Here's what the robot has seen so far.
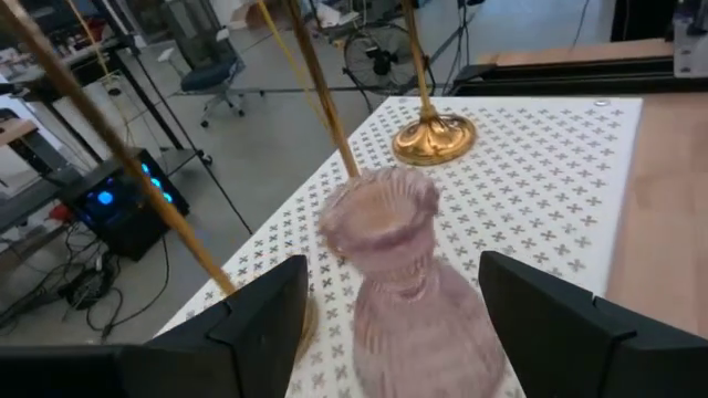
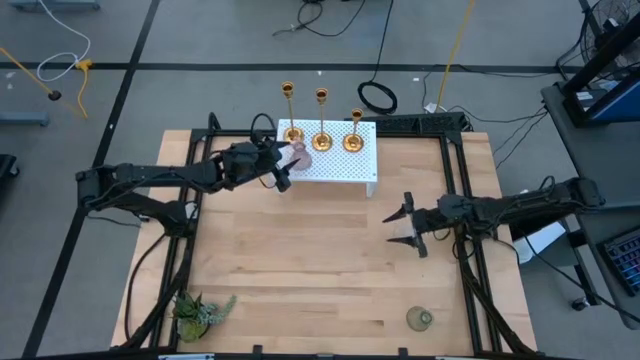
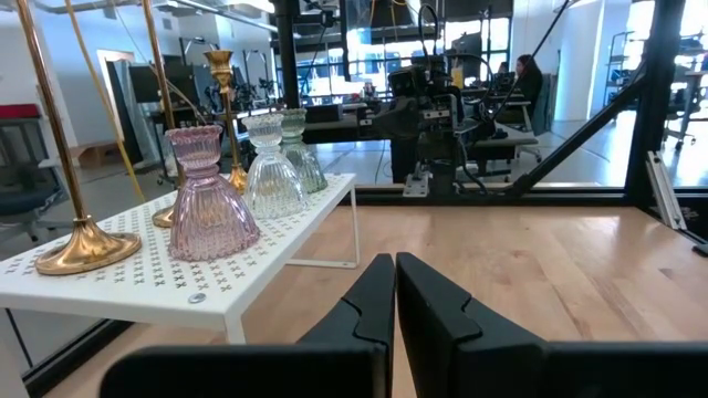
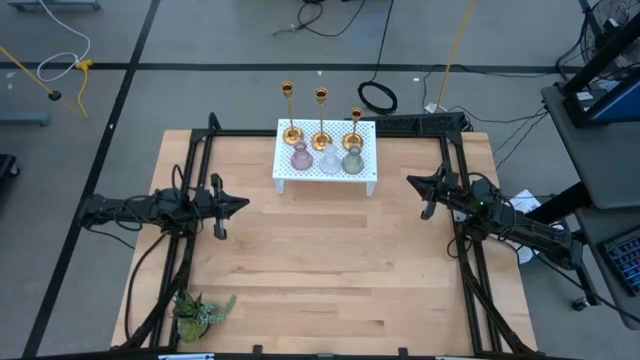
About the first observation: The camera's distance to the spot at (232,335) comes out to six centimetres.
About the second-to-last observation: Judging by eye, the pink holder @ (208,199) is twenty-six centimetres from the camera.
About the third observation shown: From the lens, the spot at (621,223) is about sixty-one centimetres away.
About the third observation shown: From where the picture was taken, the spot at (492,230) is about sixty-one centimetres away.
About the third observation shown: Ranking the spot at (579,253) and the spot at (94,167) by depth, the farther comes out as the spot at (94,167).
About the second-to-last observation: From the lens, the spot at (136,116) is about four hundred seventy-three centimetres away.
